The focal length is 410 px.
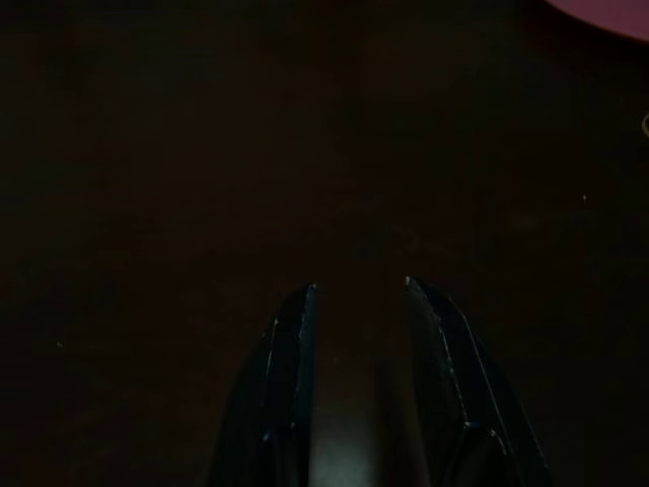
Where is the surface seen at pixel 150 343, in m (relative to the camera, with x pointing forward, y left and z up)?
(0.155, 0.067, -0.038)

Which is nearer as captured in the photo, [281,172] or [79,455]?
[79,455]

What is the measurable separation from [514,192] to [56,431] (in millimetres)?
203

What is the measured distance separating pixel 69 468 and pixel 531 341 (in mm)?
158

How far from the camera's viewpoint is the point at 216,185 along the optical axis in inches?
8.07

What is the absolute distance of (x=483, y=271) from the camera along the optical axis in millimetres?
165

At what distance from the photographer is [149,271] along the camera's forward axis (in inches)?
6.90

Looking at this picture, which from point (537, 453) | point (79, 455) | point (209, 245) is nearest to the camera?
point (537, 453)

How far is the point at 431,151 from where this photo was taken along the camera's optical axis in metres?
0.21

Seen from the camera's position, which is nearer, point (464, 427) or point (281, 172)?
point (464, 427)

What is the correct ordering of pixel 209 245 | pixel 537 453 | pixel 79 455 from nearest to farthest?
pixel 537 453 → pixel 79 455 → pixel 209 245

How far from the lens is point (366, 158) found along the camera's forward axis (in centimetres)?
21.1

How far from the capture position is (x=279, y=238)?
0.599 ft

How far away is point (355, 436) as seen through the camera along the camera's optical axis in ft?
0.42

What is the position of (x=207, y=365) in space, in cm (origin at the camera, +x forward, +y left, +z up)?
(14.9, 4.4, -4.5)

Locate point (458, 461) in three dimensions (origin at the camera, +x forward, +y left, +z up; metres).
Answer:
(0.067, -0.021, -0.036)

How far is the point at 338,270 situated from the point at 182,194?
9.0 cm

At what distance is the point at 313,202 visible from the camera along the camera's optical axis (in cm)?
19.4

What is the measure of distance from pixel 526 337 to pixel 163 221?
0.525 feet

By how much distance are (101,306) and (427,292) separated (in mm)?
134

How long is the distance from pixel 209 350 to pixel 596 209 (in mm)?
172

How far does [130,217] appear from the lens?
0.20m

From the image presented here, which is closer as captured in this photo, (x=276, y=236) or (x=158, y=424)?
(x=158, y=424)
